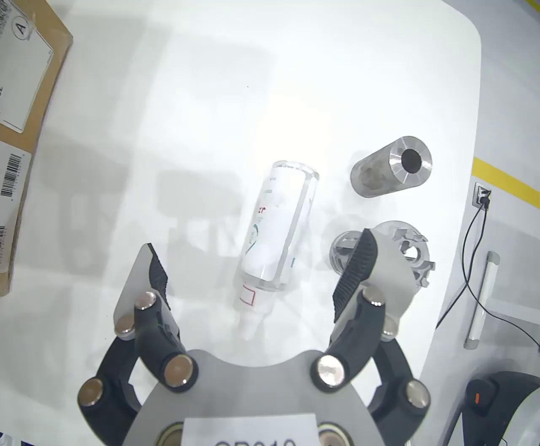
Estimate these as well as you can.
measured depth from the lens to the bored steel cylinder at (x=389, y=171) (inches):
5.7
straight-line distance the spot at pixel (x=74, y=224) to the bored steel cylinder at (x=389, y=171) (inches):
9.8
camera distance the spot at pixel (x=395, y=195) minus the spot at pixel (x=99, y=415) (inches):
5.5
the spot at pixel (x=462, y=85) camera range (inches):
8.3
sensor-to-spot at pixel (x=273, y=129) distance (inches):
7.2
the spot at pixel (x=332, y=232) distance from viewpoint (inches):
7.4
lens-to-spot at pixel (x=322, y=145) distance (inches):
7.4
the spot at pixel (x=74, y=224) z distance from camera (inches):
6.4
